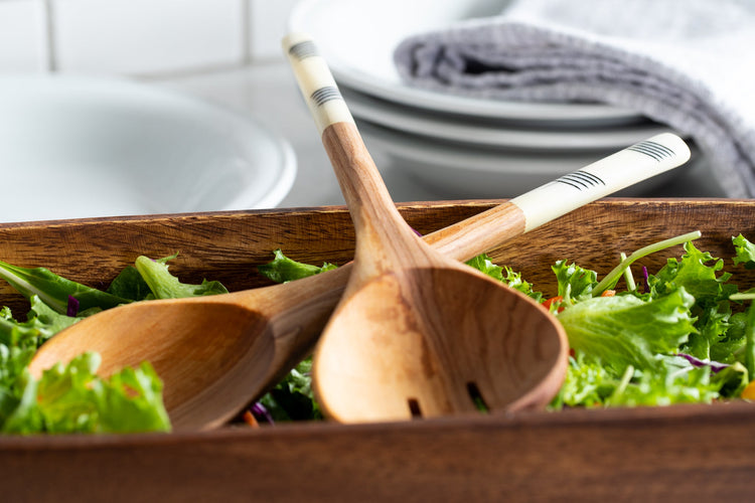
The depth at the wooden salad server at x=297, y=311 is 41.7 cm.
The distance of the spoon bowl at x=437, y=349 from the white bowl at x=488, y=166 is about 18.1 cm.
The camera is separated from the surface at x=606, y=23 by 72.4 cm.
